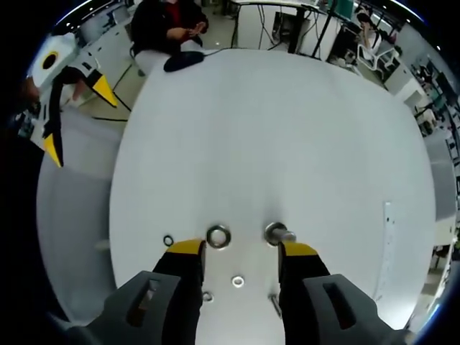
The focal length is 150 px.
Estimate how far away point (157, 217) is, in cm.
21.4
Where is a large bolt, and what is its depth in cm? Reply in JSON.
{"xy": [277, 233], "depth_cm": 17.3}
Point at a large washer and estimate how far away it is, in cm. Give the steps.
Location: (218, 235)
Edge pixels: (206, 236), (231, 236)
Apparent size = 231 - 206 = 25 px
Physical size ≈ 3.6 cm
Distance = focal length × physical size / apparent size = 150 × 3.6 / 25 = 21.6 cm
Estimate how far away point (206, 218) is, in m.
0.215
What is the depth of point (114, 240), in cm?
20.0
